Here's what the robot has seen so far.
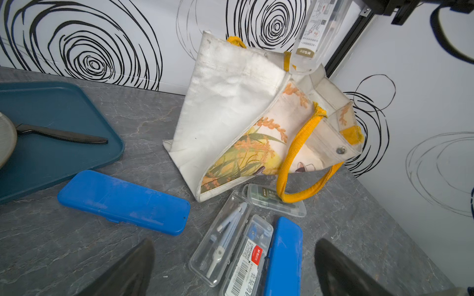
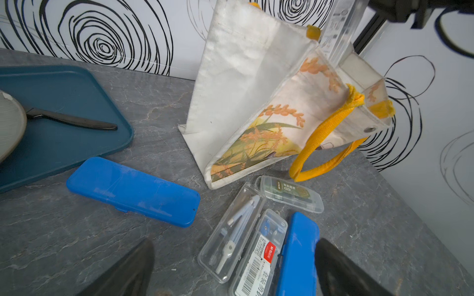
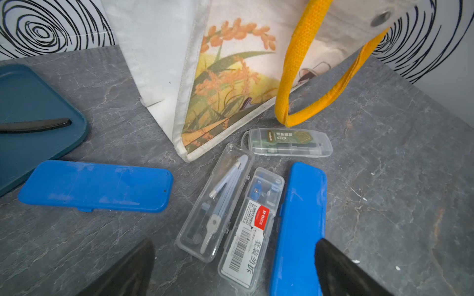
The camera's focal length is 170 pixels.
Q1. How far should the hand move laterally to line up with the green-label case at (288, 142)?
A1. right: 8.1 centimeters

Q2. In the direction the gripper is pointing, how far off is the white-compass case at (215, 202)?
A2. 9.2 centimeters

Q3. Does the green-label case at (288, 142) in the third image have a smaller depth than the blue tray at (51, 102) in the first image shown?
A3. yes

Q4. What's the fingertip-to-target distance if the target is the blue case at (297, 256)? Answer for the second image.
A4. 19.7 centimeters

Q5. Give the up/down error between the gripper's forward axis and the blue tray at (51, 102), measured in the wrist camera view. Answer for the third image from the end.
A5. up: 2.4 centimeters

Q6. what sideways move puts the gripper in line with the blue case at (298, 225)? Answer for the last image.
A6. right: 7.4 centimeters

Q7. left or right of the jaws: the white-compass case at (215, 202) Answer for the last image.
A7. left

